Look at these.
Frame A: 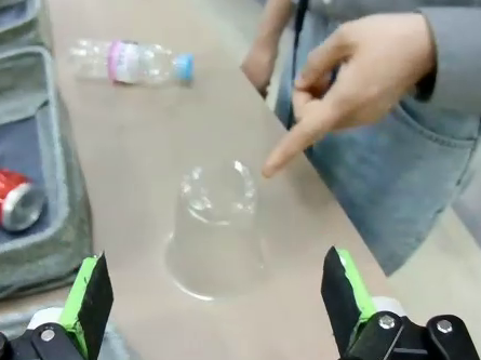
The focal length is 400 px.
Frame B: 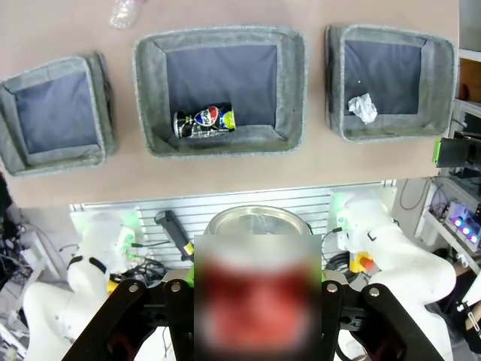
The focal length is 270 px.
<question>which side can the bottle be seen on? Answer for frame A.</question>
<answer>Left</answer>
